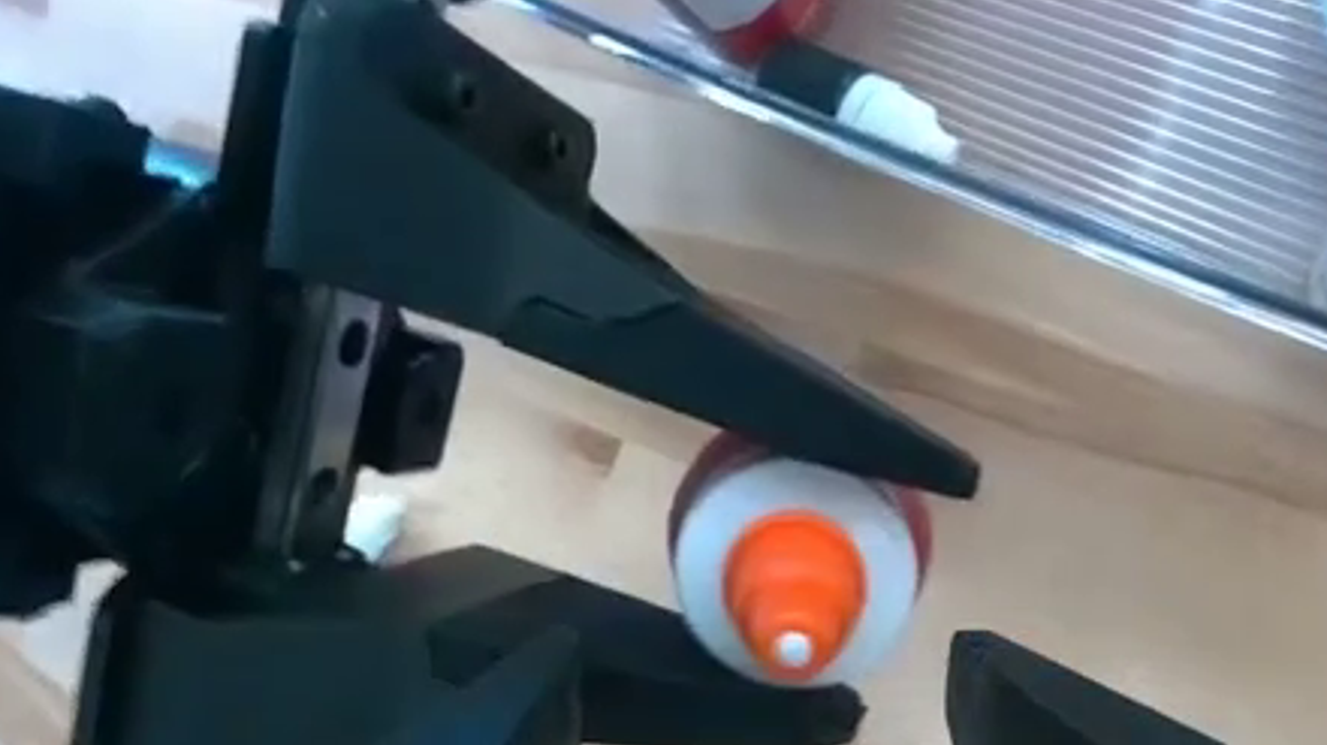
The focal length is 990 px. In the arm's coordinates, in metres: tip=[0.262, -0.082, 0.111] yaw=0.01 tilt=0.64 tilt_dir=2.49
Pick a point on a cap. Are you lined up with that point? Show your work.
Cap: pixel (794, 583)
Spot straight below the gripper: (786, 686)
Offset right in the image ≈ 0.003 m
Offset up in the image ≈ 0.011 m
Image right, in the arm's axes = (cos(yaw), sin(yaw)) = (cos(0.01), sin(0.01)) = (1.000, 0.010)
Image up, in the arm's axes = (-sin(yaw), cos(yaw)) = (-0.010, 1.000)
Move = offset right × image right + offset up × image up = 0.003 × (1.000, 0.010) + 0.011 × (-0.010, 1.000) = (0.003, 0.011) m
Target = tip + move = (0.262, -0.082) + (0.003, 0.011) = (0.265, -0.071) m
Distance to move = √(0.003² + 0.011²) = 0.011 m
Lined up (within 0.02 m)? 0.011 < 0.02, so yes
